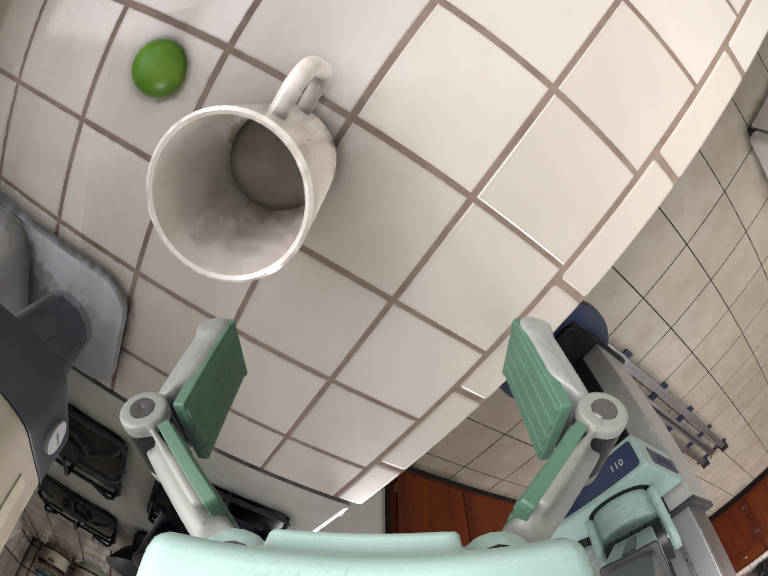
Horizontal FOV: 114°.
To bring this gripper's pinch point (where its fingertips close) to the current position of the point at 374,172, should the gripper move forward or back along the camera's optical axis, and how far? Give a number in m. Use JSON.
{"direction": "forward", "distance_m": 0.151}

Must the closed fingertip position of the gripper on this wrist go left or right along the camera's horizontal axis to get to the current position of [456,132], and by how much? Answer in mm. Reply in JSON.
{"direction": "right", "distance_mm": 58}

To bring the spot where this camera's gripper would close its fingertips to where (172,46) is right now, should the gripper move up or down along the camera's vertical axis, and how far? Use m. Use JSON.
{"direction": "up", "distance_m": 0.204}

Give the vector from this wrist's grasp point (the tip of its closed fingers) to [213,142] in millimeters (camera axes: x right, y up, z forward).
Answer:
(-110, 118, 93)

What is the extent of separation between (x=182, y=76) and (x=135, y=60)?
4.2 centimetres

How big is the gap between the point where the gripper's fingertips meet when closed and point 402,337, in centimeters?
22.5

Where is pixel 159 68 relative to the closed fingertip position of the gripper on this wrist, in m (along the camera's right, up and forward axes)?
(-0.163, 0.183, 0.086)

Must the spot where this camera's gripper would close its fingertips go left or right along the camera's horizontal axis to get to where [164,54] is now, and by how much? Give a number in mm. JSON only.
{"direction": "left", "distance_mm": 159}

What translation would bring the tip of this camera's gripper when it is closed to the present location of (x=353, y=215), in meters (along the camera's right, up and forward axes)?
(-0.020, 0.078, 0.167)

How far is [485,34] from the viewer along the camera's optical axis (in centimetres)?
23.5

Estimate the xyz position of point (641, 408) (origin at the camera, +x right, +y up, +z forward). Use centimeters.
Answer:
(73.2, -34.2, 89.4)

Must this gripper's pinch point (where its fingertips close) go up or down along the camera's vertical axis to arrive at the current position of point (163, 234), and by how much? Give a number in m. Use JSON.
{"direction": "up", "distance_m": 0.049}

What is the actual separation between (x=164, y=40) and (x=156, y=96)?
46 mm

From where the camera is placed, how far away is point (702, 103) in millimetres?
243

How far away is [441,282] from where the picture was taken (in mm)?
330

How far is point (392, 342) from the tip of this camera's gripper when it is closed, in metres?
0.227

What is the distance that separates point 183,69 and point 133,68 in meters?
0.042

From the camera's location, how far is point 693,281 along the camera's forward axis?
135.5 cm

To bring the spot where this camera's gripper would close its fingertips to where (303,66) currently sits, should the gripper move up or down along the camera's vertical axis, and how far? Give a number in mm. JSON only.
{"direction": "up", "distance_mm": 128}

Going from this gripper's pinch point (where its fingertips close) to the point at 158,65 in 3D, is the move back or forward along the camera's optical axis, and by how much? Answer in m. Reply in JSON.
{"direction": "forward", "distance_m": 0.085}
